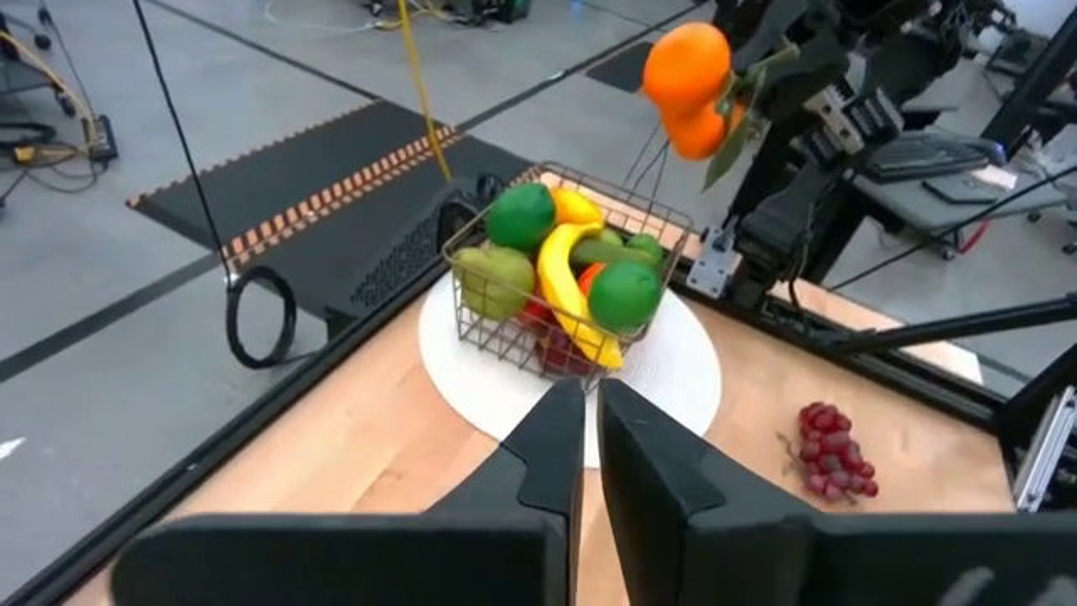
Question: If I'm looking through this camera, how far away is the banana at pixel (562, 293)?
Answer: 56.5 cm.

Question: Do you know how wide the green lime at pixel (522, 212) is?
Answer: 7.4 cm.

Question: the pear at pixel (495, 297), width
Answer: 7.6 cm.

